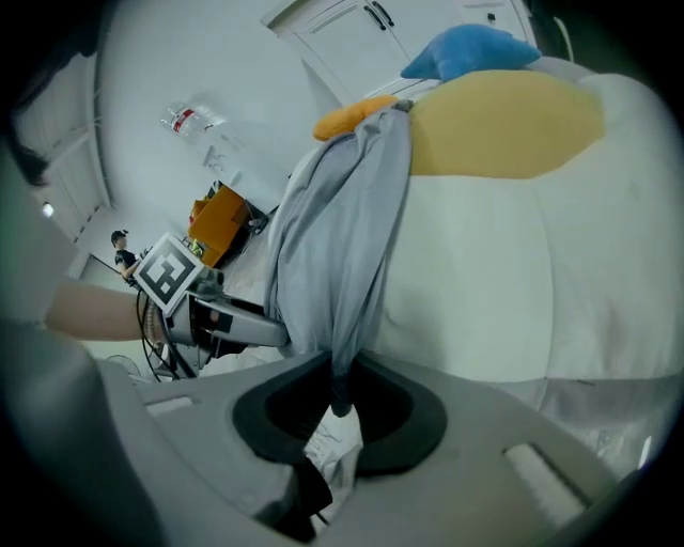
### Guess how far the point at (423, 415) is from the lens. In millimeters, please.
42 mm

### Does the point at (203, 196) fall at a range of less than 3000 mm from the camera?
Yes

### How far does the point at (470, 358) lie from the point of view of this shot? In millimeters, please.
78 mm

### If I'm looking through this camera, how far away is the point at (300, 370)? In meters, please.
0.076 m

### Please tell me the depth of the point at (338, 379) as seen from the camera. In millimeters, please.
97 mm

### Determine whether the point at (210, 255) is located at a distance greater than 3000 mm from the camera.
No

